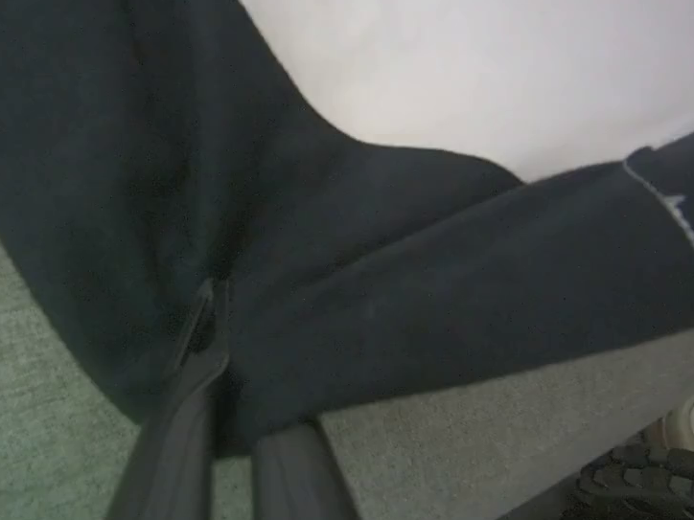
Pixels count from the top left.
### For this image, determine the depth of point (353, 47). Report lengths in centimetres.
The camera is 13.5 cm from point (353, 47).

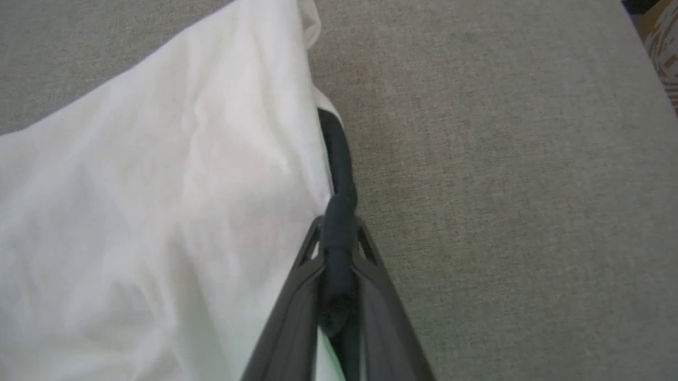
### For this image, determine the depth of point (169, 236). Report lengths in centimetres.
The camera is 13.3 cm from point (169, 236).

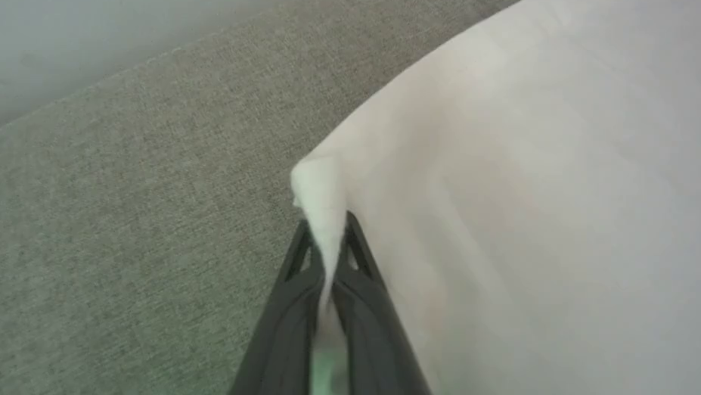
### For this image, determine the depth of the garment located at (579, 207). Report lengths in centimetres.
The camera is 12.9 cm from the garment located at (579, 207).

